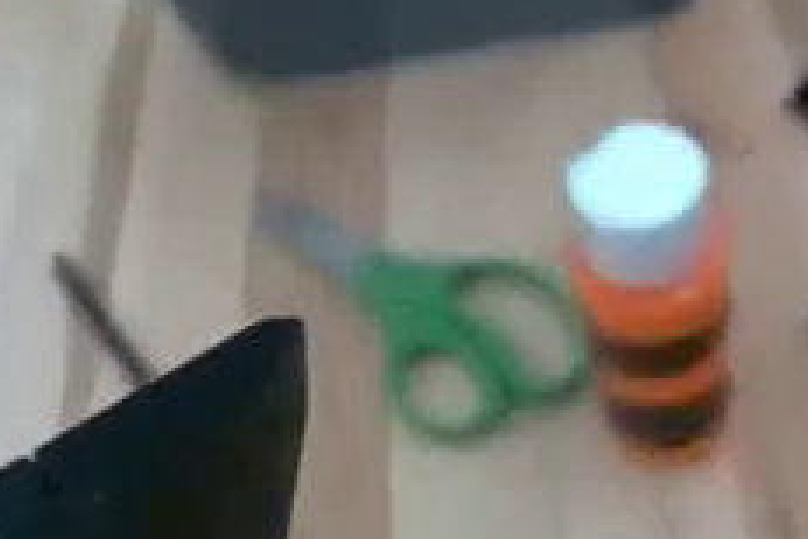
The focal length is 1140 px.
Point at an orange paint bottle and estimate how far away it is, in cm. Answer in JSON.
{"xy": [638, 183], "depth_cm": 22.0}
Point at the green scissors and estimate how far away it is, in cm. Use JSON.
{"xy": [410, 292], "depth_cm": 33.1}
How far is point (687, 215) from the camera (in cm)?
21.6
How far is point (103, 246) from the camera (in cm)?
37.2
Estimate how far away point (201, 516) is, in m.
0.079
